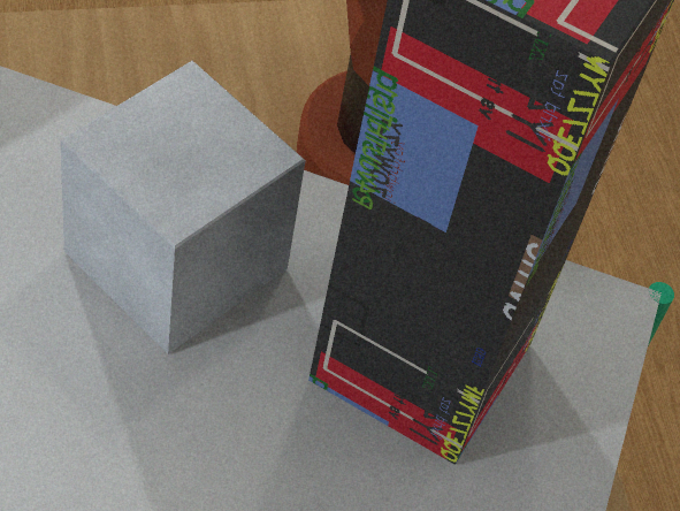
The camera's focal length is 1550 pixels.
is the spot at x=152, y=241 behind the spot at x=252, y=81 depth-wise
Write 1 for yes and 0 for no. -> 0
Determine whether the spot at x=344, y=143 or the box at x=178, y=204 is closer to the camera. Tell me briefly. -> the box at x=178, y=204
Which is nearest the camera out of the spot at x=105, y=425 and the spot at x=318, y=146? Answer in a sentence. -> That's the spot at x=105, y=425.
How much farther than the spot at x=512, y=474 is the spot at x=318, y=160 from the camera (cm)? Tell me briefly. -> Just about 42.2 centimetres.
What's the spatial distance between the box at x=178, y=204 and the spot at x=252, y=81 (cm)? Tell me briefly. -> Approximately 54.3 centimetres.
